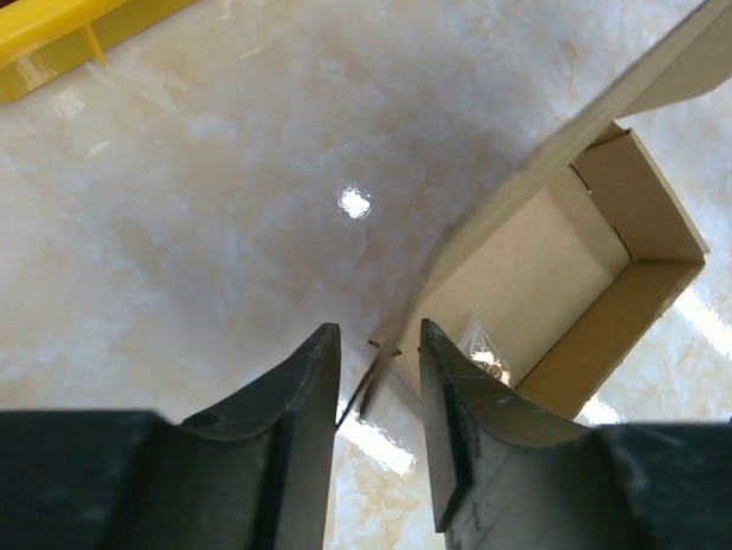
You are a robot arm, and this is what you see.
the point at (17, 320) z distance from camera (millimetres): 213
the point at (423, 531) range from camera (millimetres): 264
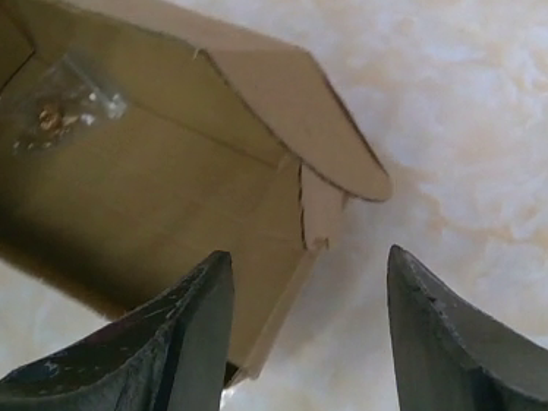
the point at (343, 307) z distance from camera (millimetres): 259
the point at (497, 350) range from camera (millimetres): 84
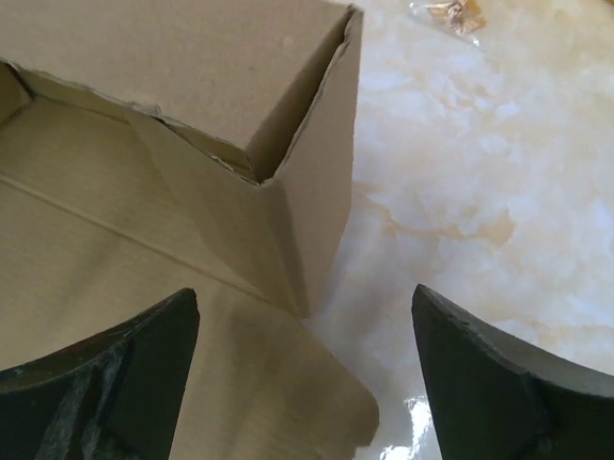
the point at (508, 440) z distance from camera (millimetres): 79
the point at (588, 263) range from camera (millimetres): 195
